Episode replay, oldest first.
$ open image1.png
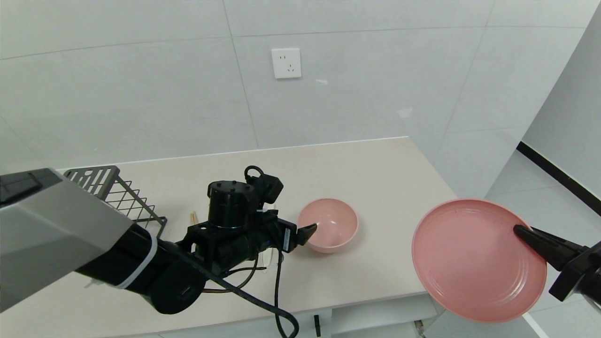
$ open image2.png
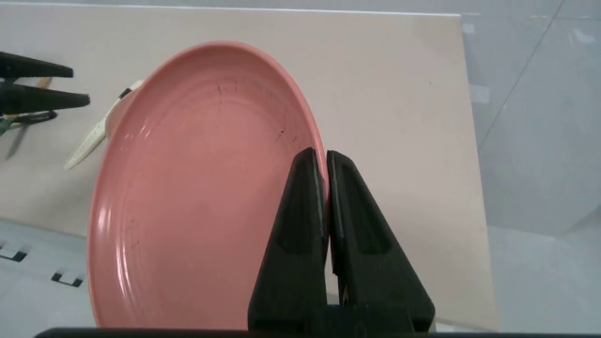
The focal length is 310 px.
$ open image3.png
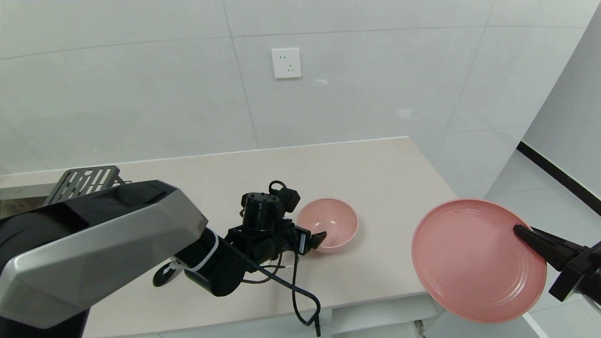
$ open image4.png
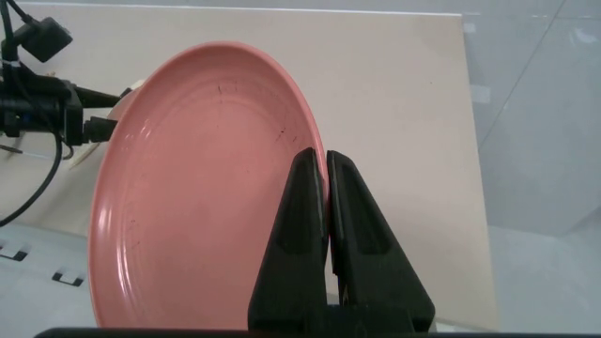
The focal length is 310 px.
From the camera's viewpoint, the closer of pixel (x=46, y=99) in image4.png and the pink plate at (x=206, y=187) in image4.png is the pink plate at (x=206, y=187) in image4.png.
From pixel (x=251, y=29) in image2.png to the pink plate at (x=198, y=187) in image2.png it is 608 mm.
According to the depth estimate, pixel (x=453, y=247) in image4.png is 339 mm from the camera.
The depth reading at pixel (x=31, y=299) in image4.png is 1152 mm.
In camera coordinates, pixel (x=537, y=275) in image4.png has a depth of 1048 mm.
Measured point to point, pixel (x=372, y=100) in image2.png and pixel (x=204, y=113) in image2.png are 394 mm apart.
